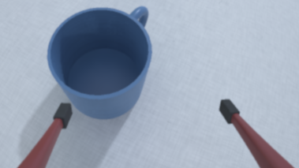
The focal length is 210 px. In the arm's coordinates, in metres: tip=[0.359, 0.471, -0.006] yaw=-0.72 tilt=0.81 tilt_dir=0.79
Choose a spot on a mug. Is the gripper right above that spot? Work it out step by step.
Mug: at (102, 59)
Where the gripper would land if lowered straight down: (136, 130)
Gap right in the picture: about -0.039 m
Gap up in the picture: about 0.081 m
Picture right, in the arm's axes = (cos(yaw), sin(yaw)) = (cos(-0.72), sin(-0.72)) = (0.752, -0.659)
Picture up, in the arm's axes = (-sin(yaw), cos(yaw)) = (0.659, 0.752)
Move = gap right * picture right + gap up * picture up = -0.039 * (0.752, -0.659) + 0.081 * (0.659, 0.752) = (0.024, 0.087) m
Target = tip + move = (0.359, 0.471) + (0.024, 0.087) = (0.383, 0.558) m
Length of the move = sqrt(0.024^2 + 0.087^2) = 0.090 m
Lined up (within 0.02 m)? 0.090 >= 0.02, so no
